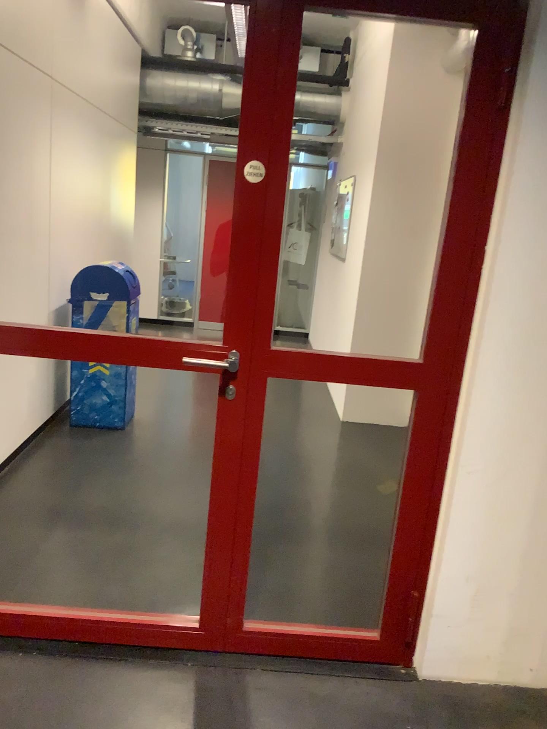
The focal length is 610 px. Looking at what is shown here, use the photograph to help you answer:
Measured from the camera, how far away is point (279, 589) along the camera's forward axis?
250 centimetres

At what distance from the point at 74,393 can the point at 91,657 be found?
7.87ft

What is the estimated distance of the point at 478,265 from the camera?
6.00 feet

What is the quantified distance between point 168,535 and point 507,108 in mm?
2228

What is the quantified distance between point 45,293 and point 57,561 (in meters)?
1.71

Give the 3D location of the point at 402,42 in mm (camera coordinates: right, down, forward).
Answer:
(894, -2251, 4277)

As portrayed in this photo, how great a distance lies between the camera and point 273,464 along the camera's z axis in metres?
3.82

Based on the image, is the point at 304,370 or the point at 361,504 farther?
the point at 361,504

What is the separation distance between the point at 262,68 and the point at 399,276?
302 centimetres

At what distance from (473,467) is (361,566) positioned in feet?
3.33

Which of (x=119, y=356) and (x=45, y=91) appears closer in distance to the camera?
(x=119, y=356)

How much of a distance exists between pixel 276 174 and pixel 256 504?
2007 mm

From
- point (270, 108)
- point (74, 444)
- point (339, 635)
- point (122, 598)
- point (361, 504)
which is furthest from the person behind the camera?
point (74, 444)

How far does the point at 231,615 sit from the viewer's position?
6.86 feet

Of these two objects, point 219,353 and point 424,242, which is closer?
point 219,353

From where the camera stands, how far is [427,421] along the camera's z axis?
6.34ft

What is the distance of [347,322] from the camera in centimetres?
464

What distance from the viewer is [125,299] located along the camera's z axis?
400 centimetres

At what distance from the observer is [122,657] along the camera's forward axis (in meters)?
2.05

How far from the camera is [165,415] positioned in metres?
4.38

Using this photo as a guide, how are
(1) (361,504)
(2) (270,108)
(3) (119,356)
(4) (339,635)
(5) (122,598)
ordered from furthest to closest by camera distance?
(1) (361,504)
(5) (122,598)
(4) (339,635)
(3) (119,356)
(2) (270,108)

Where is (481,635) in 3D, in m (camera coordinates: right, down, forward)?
(0.71, 0.93, 2.08)

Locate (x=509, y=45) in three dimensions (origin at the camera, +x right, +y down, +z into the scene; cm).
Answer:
(65, -88, 168)
